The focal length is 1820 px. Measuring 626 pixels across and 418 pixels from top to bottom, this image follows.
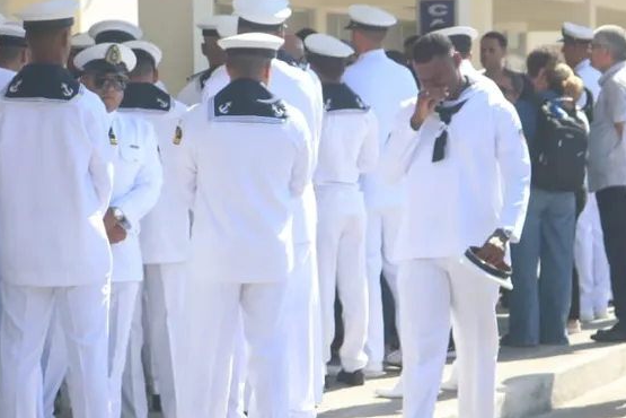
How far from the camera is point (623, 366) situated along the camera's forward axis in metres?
12.4

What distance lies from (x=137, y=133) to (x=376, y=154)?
2.14 meters

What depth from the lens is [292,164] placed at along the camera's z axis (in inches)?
322

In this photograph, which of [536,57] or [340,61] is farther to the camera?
[536,57]

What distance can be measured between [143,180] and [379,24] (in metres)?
2.84

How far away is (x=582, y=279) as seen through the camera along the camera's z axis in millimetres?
14035

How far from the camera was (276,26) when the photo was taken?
28.4 feet

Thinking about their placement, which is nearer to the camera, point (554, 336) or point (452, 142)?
point (452, 142)

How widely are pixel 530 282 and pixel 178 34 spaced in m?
2.87

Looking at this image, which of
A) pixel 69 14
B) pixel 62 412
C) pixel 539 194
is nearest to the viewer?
pixel 69 14

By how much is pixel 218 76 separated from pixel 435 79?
4.15 ft

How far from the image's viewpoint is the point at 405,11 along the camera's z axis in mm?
32588

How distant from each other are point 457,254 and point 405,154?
1.74 feet

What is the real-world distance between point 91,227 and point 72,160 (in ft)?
0.99

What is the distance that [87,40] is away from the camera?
381 inches

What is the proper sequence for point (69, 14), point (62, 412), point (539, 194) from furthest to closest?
point (539, 194), point (62, 412), point (69, 14)

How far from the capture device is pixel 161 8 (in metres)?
12.1

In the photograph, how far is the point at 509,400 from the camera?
10438 mm

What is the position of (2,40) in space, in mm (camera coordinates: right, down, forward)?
(-1487, -809, 8666)

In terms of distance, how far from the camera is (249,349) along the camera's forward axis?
8268mm

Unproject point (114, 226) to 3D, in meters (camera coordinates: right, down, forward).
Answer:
(-0.88, 0.08, 8.01)

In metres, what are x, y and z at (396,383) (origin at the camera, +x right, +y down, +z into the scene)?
(0.47, 0.99, 10.41)
